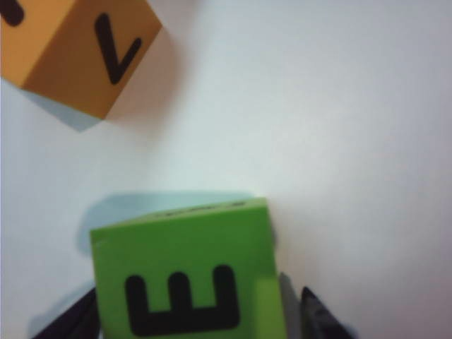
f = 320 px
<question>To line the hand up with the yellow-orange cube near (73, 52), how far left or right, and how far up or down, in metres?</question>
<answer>0.043 m to the left / 0.062 m up</answer>
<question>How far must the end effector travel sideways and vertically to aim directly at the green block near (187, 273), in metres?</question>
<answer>0.003 m to the left / 0.013 m up</answer>
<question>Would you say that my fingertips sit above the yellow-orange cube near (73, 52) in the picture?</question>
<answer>no</answer>
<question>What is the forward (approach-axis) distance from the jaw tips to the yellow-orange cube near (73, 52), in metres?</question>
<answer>approx. 0.046 m</answer>
